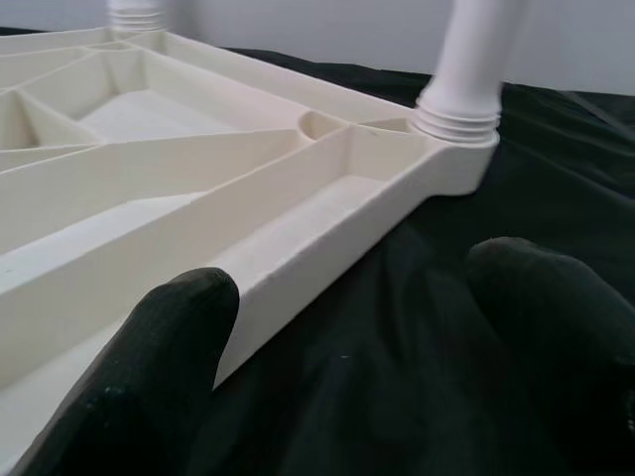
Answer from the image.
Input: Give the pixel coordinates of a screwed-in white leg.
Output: (466, 69)
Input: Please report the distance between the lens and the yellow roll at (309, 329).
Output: Not in view
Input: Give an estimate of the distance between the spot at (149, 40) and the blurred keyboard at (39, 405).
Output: Blurred keyboard not found
